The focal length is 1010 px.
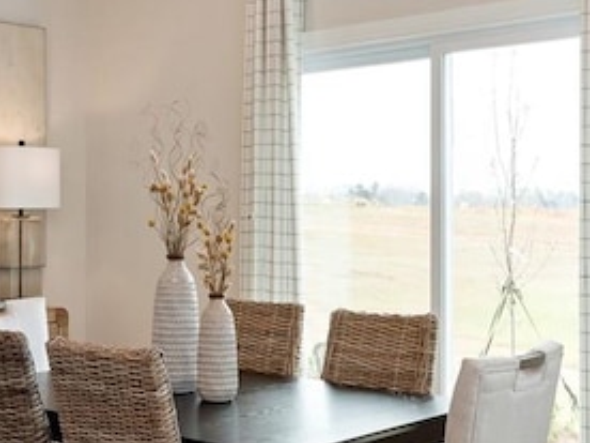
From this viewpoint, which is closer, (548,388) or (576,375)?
(548,388)

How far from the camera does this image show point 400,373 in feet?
10.8

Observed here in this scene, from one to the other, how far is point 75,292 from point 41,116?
98cm

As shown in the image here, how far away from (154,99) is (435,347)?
2.55m

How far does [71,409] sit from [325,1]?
2.65 meters

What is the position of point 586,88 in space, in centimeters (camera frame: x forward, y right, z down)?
(366, 101, -46)

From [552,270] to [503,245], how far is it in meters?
0.22

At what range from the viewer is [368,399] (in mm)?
3060

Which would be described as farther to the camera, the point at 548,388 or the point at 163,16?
the point at 163,16

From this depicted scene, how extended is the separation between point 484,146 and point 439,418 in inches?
63.4

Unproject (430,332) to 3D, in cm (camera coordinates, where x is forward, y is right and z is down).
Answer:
(323, 42, 35)

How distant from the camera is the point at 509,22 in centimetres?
398

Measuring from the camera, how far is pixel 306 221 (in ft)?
15.4

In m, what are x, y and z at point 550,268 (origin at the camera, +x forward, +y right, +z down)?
(3.95, 0.96, 0.18)

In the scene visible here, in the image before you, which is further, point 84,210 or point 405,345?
point 84,210

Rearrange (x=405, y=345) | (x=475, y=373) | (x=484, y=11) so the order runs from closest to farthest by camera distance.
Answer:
1. (x=475, y=373)
2. (x=405, y=345)
3. (x=484, y=11)

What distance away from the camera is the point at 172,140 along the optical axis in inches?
203

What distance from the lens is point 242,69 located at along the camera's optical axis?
481 centimetres

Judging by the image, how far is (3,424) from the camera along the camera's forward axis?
266cm

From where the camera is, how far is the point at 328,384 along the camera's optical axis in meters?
3.34

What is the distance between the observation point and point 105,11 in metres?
5.47

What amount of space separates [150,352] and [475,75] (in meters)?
2.32

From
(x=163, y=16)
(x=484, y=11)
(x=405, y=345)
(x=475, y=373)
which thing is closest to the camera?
(x=475, y=373)
